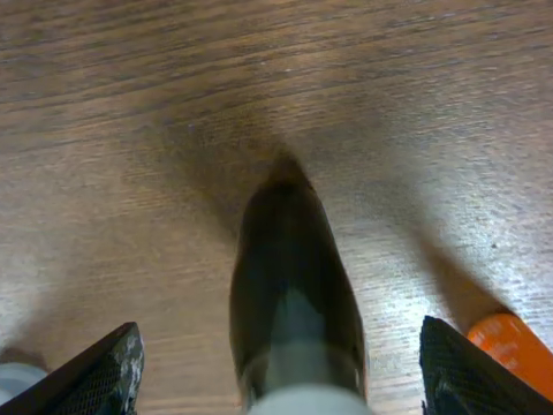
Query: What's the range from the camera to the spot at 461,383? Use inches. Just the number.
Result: 3.0
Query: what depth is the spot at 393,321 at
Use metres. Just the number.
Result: 0.176
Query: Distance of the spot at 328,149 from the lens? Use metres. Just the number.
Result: 0.145
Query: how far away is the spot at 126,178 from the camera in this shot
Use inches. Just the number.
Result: 5.8
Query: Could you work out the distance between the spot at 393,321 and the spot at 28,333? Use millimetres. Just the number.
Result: 175
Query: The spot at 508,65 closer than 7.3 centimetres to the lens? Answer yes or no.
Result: no
